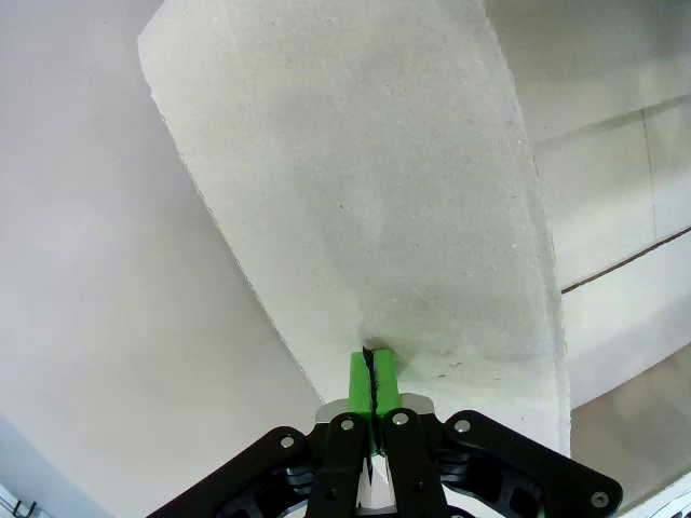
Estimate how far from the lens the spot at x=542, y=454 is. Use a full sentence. In this image, the depth of the spot at x=542, y=454 is roughly 0.081 metres.
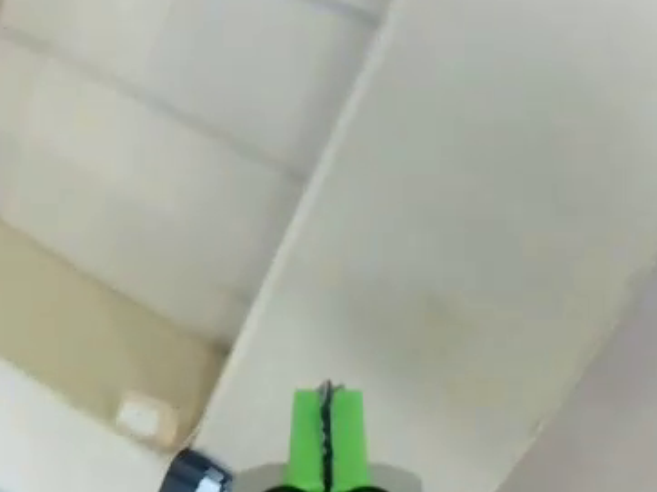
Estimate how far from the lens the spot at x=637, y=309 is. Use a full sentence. In this image, the depth of the spot at x=637, y=309 is roughly 0.345 metres.
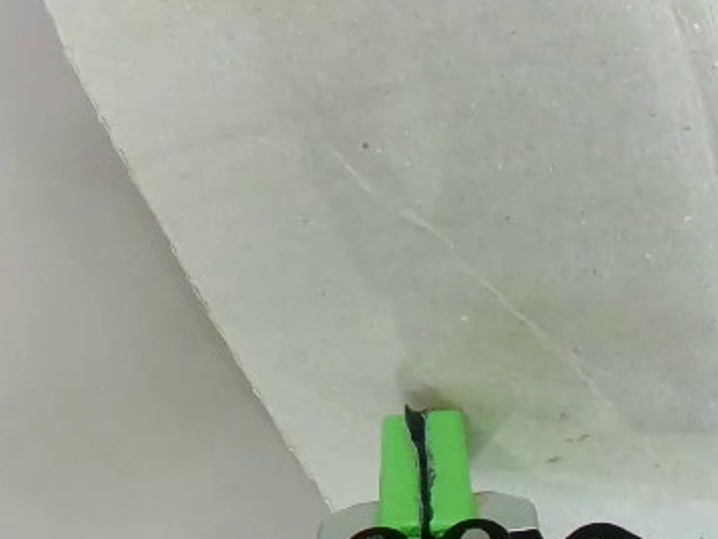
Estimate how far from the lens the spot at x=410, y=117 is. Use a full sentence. In this image, the depth of the spot at x=410, y=117 is roughly 0.113 metres.
